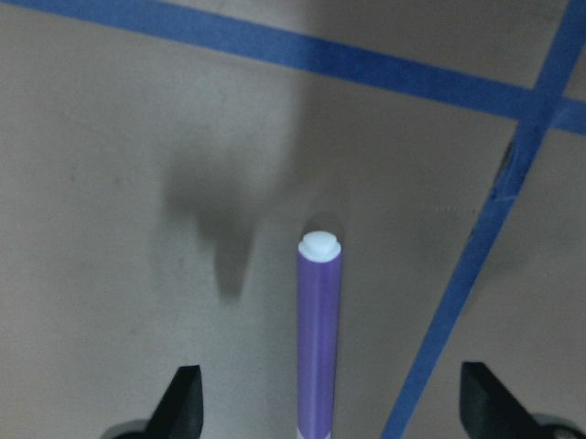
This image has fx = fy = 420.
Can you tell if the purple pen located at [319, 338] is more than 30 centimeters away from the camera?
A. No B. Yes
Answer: A.
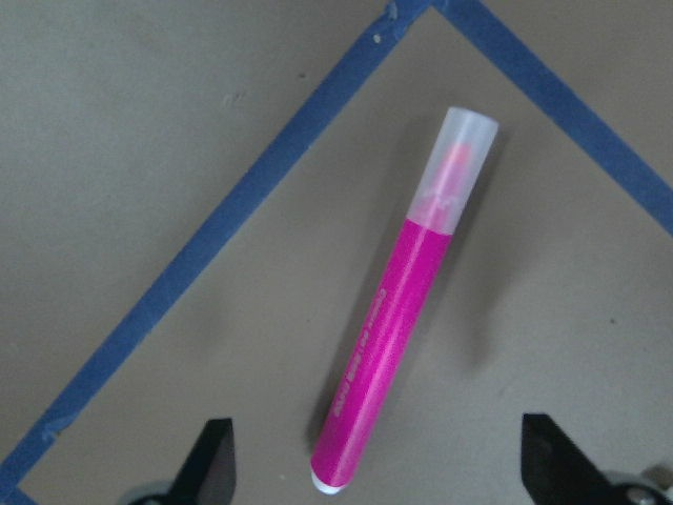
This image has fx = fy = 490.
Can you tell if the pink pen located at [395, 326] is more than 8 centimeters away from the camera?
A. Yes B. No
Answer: A.
